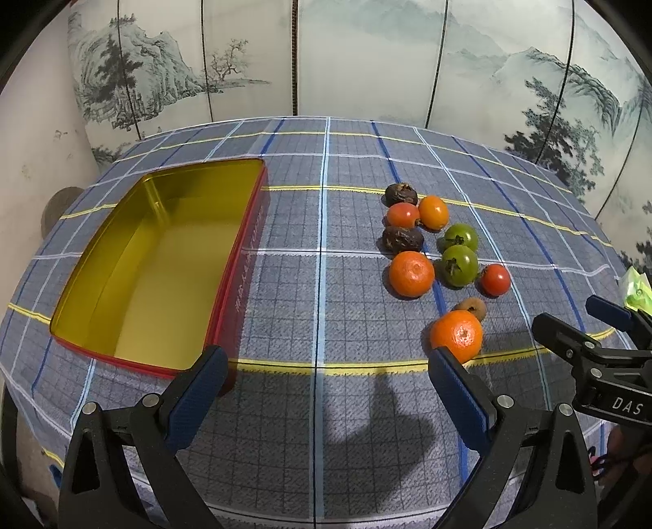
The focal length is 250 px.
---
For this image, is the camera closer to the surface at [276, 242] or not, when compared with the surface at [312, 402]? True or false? False
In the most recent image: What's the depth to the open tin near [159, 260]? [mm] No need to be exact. Approximately 219 millimeters.
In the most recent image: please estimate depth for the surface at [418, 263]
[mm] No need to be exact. It's 188 millimeters away.
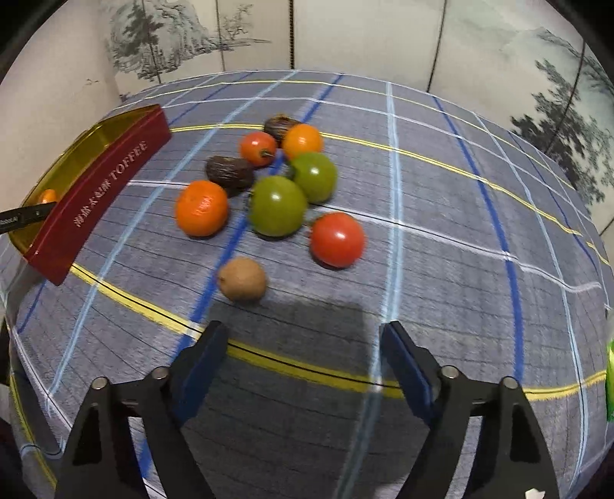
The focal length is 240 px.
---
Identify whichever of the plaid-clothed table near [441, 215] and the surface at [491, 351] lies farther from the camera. The plaid-clothed table near [441, 215] is more distant.
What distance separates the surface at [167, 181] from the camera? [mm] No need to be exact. I'd say 190 millimeters.
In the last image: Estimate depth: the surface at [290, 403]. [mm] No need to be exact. Approximately 100 millimeters.
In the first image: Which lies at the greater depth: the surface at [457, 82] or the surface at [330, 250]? the surface at [457, 82]
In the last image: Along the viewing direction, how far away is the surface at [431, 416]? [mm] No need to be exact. About 56 millimeters.
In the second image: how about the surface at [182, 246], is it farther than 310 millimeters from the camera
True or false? False
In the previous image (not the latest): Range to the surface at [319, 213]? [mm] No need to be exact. About 268 millimeters from the camera.
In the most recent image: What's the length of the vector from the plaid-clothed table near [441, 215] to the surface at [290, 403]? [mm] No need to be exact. It comes to 172 millimeters.
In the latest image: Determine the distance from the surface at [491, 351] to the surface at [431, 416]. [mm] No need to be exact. They're about 94 millimeters apart.
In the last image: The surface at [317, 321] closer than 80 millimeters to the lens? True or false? False
